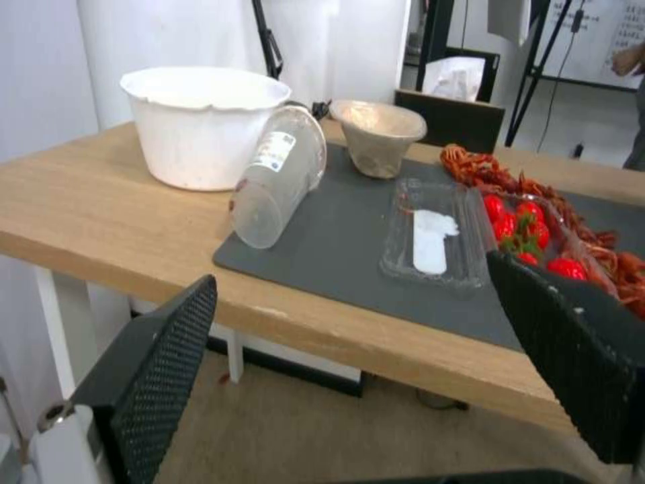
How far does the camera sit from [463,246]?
372 millimetres

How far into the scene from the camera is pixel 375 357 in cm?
25.9

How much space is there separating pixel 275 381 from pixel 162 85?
2.921ft

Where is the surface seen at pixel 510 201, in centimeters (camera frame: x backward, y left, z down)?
(-44.9, -25.9, -4.5)

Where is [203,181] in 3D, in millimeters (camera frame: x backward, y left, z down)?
(-429, 154, -62)

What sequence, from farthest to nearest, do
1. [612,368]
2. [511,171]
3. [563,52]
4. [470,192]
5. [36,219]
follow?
[563,52]
[511,171]
[470,192]
[36,219]
[612,368]

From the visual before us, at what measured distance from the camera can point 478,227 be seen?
375 mm

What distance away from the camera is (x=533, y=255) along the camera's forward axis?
358 millimetres

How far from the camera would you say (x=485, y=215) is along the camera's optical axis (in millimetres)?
380

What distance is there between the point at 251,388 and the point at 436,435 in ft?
2.116

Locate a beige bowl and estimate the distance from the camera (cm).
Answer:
(378,135), 45.4 cm

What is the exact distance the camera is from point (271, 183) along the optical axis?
0.324 metres

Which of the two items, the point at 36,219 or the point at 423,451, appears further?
the point at 423,451

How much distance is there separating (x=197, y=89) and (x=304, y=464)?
0.837 metres

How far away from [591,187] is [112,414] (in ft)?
2.606

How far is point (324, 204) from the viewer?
443mm

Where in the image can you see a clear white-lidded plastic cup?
(279, 175)

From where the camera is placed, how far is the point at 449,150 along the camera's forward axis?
599mm

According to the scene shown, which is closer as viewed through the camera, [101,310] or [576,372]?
[576,372]
